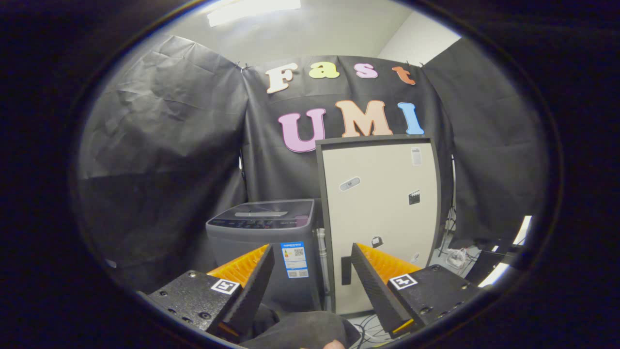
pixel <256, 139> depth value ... 651 millimetres.
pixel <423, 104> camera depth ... 635 millimetres.
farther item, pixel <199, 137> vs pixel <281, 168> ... Pixel <281, 168>.
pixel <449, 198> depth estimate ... 647 millimetres.
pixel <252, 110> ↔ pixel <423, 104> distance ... 911 millimetres.
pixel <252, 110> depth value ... 638 millimetres.
